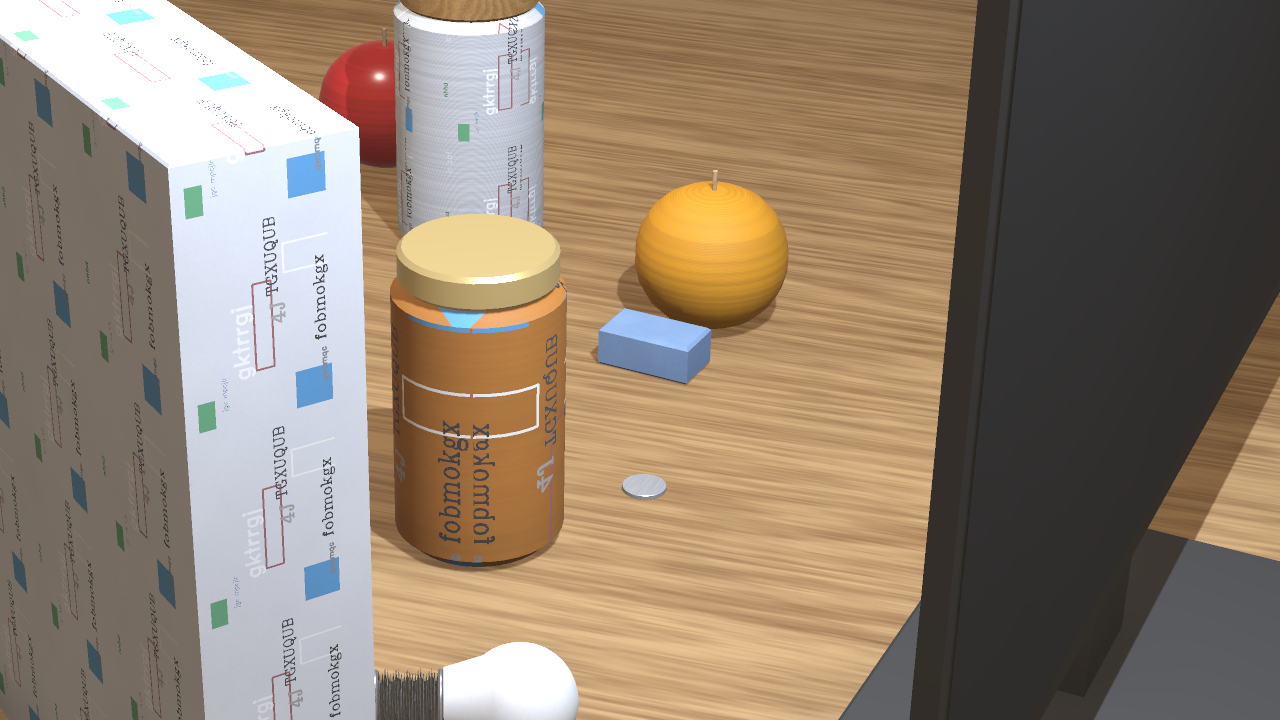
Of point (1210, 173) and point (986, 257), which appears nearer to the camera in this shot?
point (986, 257)

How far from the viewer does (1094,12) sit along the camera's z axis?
0.643m

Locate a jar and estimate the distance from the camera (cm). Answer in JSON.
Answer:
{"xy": [478, 388], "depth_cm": 96.2}

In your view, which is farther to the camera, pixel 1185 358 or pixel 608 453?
pixel 608 453

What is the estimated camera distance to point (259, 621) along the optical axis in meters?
0.715

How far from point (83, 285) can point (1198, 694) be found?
45.8cm

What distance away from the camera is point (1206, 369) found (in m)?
0.951

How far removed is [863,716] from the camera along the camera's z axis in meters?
0.902

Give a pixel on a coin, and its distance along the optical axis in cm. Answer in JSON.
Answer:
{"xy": [644, 486], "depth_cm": 106.7}

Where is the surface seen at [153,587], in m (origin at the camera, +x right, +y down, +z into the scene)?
(-0.148, 0.069, 0.728)

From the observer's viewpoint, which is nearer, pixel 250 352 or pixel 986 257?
pixel 986 257

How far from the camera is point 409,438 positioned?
3.237 feet

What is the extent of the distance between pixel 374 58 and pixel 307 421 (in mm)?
688

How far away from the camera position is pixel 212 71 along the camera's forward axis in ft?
2.298

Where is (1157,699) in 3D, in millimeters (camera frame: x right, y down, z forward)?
(198, 130, 917)

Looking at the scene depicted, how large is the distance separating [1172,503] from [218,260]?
0.552m

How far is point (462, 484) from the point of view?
0.983 meters

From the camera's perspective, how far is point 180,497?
68.9cm

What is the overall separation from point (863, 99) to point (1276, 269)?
48.0 cm
